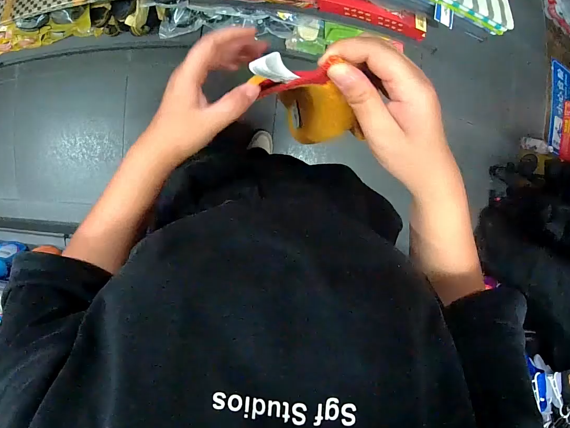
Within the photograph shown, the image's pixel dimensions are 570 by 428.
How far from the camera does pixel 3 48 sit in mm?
791

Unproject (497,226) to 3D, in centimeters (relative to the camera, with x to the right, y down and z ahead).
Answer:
(123.5, 3.1, 156.6)

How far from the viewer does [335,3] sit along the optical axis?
0.686 meters

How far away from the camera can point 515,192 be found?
4.928 ft

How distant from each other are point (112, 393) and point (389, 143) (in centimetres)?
22.5

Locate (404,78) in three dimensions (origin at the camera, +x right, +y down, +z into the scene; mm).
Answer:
(75, -84, 178)

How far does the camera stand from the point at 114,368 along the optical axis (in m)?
0.143

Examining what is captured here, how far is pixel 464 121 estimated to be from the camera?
1.422m

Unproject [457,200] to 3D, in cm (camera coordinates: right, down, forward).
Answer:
(14.3, -1.5, 23.9)

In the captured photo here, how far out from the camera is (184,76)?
0.803 ft

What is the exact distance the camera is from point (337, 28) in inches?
36.07

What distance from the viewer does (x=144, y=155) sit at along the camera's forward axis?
270mm

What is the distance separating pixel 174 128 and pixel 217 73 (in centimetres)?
8.5

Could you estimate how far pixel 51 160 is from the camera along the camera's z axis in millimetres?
1153

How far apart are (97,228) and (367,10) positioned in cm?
79.6
